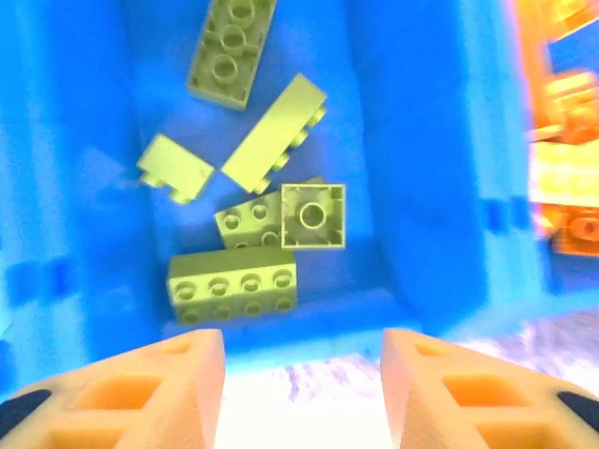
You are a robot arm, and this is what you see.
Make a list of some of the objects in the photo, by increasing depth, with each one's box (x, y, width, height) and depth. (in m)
1. green toy brick: [137, 134, 77, 70], 0.200 m
2. green toy brick: [166, 246, 131, 78], 0.204 m
3. green toy brick: [222, 74, 104, 121], 0.210 m
4. green toy brick: [281, 184, 64, 65], 0.215 m
5. green toy brick: [215, 177, 107, 71], 0.228 m
6. orange toy brick: [527, 124, 36, 18], 0.230 m
7. orange toy brick: [533, 204, 31, 34], 0.240 m

